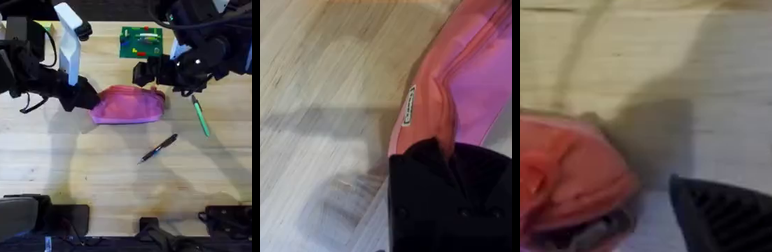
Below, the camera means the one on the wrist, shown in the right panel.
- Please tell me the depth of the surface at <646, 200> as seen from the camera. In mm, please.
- The surface at <646, 200> sits about 285 mm away.
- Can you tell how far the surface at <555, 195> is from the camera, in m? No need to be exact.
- Looks like 0.21 m.
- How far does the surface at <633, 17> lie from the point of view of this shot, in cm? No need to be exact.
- Approximately 27 cm.
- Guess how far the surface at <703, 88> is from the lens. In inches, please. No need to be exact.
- It's 11 in away.
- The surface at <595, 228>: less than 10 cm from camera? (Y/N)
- N
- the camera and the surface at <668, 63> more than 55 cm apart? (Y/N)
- N
